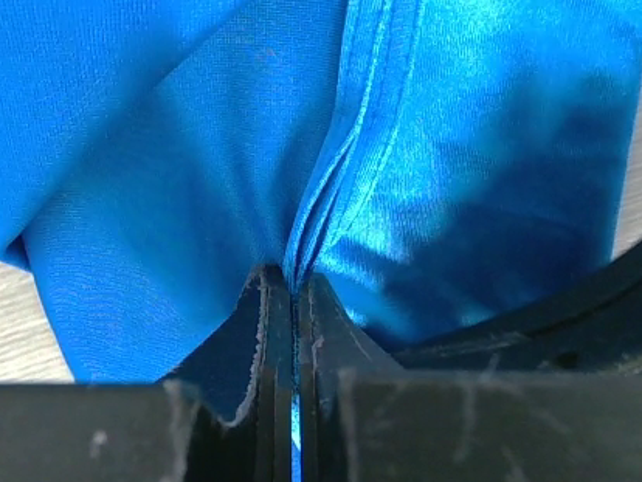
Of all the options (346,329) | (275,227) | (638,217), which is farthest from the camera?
(638,217)

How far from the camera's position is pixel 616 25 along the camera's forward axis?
15.2cm

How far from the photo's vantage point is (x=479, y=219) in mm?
166

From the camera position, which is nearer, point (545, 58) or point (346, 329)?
point (346, 329)

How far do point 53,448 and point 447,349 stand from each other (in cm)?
13.3

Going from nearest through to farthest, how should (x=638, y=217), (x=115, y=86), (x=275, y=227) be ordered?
(x=115, y=86) → (x=275, y=227) → (x=638, y=217)

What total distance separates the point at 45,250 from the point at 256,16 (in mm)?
74

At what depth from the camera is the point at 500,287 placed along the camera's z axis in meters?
0.180

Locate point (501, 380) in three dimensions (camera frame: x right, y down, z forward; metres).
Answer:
(0.010, 0.008, 0.035)

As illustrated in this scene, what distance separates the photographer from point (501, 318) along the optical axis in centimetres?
15.4

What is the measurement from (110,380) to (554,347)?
0.360 feet

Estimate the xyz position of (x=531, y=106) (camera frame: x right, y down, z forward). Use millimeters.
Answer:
(54, -35, 155)

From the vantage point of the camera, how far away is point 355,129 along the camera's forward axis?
0.142 metres

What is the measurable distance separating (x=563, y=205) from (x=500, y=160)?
2.8 cm

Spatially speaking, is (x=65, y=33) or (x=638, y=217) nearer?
(x=65, y=33)

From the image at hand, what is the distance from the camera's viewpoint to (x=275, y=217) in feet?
0.489

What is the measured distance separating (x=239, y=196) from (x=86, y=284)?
4.4 cm

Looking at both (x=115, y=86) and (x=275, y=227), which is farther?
(x=275, y=227)

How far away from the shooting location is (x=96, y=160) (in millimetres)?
137

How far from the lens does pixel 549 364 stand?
126mm

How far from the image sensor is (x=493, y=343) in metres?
0.147

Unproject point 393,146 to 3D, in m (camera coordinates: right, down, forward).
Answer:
(0.018, -0.024, 0.151)

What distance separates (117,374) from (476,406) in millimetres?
144
